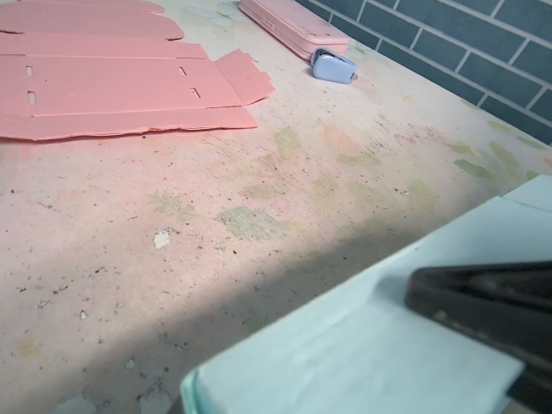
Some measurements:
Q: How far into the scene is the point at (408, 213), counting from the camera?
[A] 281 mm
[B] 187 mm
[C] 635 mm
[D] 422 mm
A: [A]
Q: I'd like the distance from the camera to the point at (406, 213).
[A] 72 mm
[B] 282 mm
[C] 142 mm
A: [B]
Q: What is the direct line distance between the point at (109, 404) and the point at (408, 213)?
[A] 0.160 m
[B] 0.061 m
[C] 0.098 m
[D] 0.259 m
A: [D]
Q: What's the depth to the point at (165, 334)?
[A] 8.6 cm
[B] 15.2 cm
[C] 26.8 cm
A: [B]
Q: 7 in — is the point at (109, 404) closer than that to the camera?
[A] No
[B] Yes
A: [B]
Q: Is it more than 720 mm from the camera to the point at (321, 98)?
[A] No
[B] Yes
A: [A]
